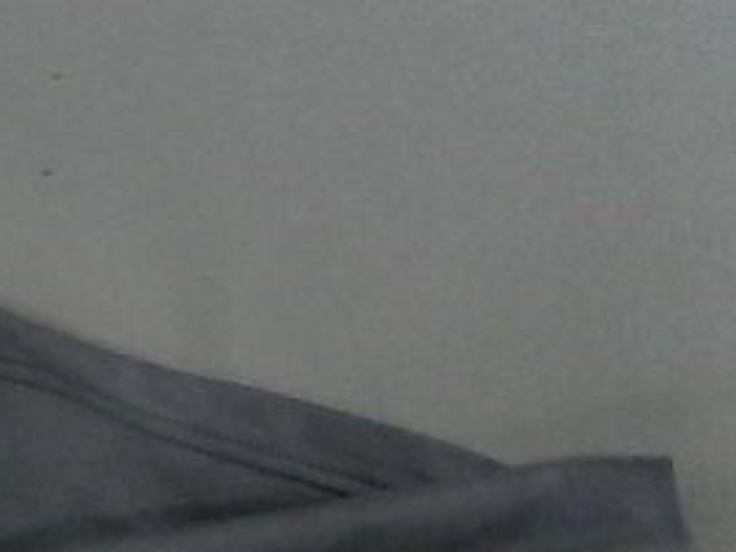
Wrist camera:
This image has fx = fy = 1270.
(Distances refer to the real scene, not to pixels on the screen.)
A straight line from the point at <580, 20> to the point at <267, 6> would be 7 cm long.
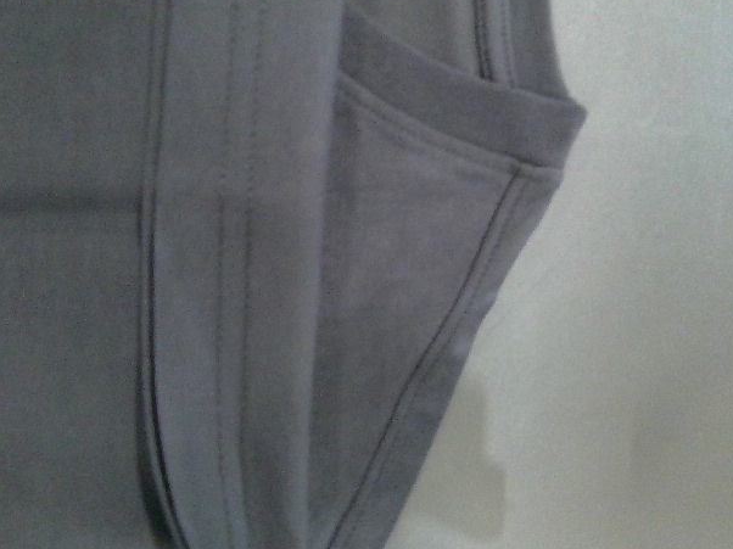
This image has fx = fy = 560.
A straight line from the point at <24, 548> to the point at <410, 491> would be 9 cm long.
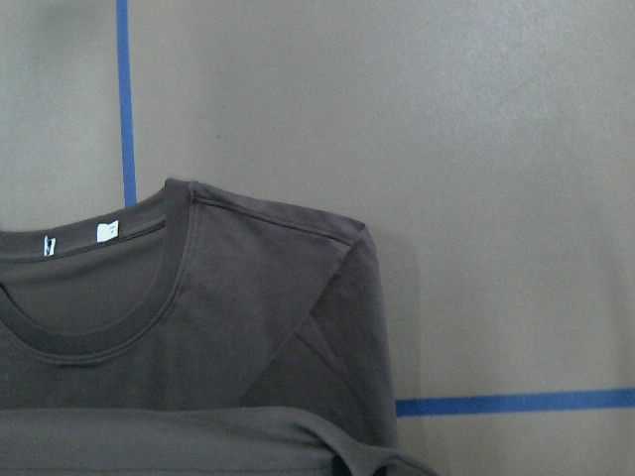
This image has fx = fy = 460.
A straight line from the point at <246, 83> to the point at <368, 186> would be 12 cm long.
